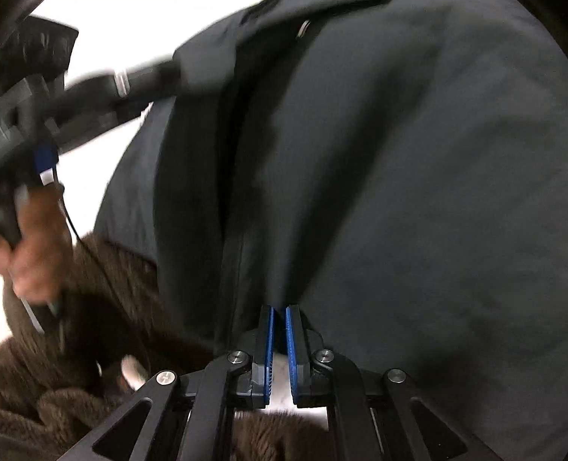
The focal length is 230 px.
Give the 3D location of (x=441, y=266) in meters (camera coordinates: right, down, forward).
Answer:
(0.082, 0.017, 0.101)

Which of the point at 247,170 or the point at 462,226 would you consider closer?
the point at 462,226

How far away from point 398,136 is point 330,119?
3.9cm

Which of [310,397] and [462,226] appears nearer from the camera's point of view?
[310,397]

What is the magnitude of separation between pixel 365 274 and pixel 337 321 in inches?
1.23

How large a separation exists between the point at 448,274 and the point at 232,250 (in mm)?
120

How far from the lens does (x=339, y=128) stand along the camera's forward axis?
116mm

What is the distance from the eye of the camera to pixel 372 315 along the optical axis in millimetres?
115

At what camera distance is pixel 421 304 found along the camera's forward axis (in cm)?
10.4

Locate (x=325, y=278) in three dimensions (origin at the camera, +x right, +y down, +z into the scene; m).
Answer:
(0.023, 0.026, 0.125)

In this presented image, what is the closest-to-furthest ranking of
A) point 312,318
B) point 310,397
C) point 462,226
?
1. point 310,397
2. point 462,226
3. point 312,318

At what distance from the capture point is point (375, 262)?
4.56 inches

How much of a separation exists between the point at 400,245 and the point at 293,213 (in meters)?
0.060

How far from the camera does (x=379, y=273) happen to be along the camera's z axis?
0.115 meters

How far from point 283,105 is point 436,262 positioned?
0.409 ft

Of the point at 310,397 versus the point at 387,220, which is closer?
the point at 310,397

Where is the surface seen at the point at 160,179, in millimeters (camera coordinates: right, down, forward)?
(-67, -29, 112)

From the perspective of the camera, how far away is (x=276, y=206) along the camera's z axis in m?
0.126

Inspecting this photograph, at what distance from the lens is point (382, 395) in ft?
0.216

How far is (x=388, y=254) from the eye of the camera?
0.113m

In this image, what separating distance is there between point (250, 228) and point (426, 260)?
9.7 centimetres

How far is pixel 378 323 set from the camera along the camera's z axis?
0.373 ft

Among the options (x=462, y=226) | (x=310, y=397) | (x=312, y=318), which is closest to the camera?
(x=310, y=397)
